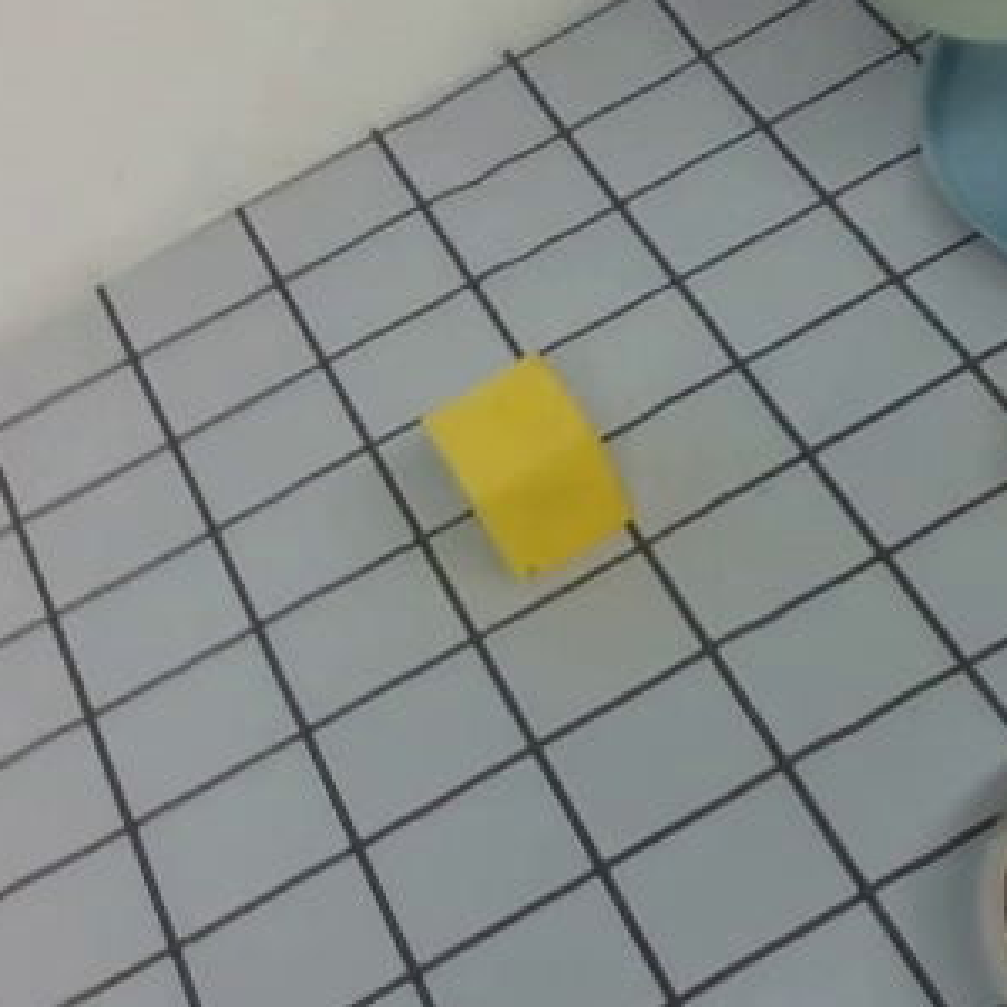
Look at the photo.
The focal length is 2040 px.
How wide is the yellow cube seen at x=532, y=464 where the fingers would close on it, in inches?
~1.3 in

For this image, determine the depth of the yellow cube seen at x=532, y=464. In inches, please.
~19.6 in

